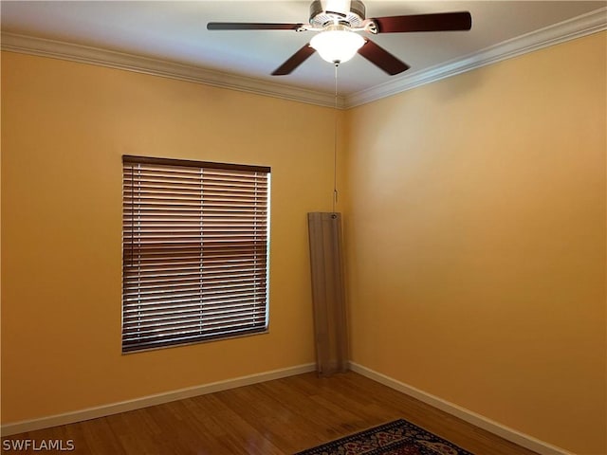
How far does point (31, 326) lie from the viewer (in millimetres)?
3098

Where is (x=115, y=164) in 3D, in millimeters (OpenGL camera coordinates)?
(-1354, 454, -3357)

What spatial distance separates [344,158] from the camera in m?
4.50

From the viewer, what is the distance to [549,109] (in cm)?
287

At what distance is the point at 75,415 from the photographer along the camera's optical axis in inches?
127

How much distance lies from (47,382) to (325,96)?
126 inches

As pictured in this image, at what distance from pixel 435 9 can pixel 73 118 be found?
8.02 feet

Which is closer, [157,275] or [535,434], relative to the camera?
[535,434]

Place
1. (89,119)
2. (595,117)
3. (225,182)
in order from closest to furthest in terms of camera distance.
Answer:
(595,117)
(89,119)
(225,182)

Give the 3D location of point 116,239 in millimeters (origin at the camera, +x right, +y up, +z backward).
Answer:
(-1354, -86, -3375)

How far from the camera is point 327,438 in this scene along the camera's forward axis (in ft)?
10.1

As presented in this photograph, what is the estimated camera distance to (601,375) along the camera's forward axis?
105 inches

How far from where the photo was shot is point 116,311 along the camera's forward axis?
3.40 metres

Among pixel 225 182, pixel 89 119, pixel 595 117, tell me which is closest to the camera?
pixel 595 117

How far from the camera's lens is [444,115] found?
3.53 metres

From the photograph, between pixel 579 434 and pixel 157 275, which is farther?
pixel 157 275

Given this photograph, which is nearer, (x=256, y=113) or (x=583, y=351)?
(x=583, y=351)

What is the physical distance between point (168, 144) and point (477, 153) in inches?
89.7

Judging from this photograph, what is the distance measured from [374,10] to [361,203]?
1951mm

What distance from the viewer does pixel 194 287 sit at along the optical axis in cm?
375

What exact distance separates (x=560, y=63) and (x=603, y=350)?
5.61 feet

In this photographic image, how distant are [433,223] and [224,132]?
183cm

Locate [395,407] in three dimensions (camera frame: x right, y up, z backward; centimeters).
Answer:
(70, -138, -358)
